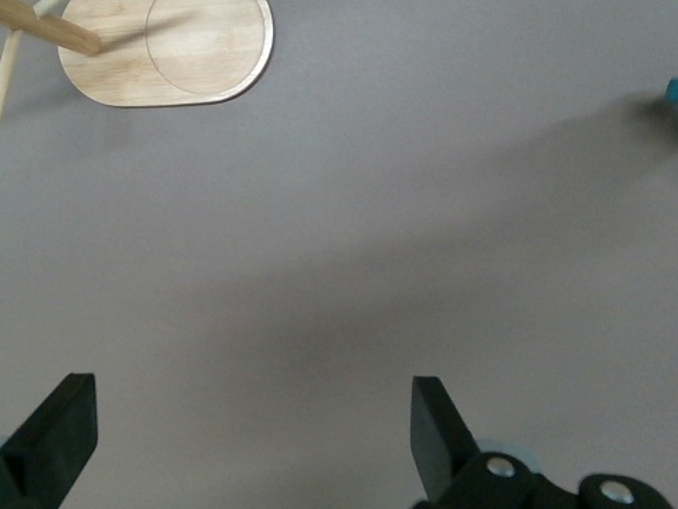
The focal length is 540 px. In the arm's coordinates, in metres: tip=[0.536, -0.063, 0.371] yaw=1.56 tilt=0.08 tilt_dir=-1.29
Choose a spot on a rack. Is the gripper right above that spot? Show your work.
Rack: at (168, 33)
Where the gripper would land: (309, 203)
Error right in the image: about -0.136 m
Error up in the image: about 0.171 m
Image right, in the arm's axes = (cos(yaw), sin(yaw)) = (cos(1.56), sin(1.56)) = (0.011, 1.000)
Image up, in the arm's axes = (-sin(yaw), cos(yaw)) = (-1.000, 0.011)
Move = error right * image right + error up * image up = -0.136 * (0.011, 1.000) + 0.171 * (-1.000, 0.011) = (-0.172, -0.134) m
Target = tip + move = (0.536, -0.063) + (-0.172, -0.134) = (0.364, -0.197) m
Distance to move = sqrt((-0.172)^2 + (-0.134)^2) = 0.218 m
Lined up (within 0.02 m)? 0.218 >= 0.02, so no
